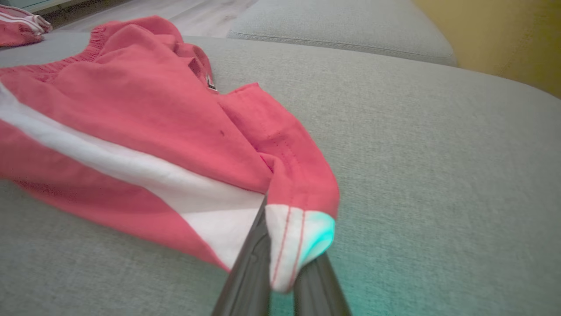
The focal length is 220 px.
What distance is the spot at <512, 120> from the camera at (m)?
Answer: 0.211 metres.
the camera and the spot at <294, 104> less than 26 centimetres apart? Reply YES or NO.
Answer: YES.
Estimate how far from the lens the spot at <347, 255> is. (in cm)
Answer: 11.9 centimetres.
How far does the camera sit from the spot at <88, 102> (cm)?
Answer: 14.3 centimetres.
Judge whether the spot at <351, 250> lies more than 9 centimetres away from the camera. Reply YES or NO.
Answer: YES.
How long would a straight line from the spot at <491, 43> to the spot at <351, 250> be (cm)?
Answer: 57.4 centimetres.
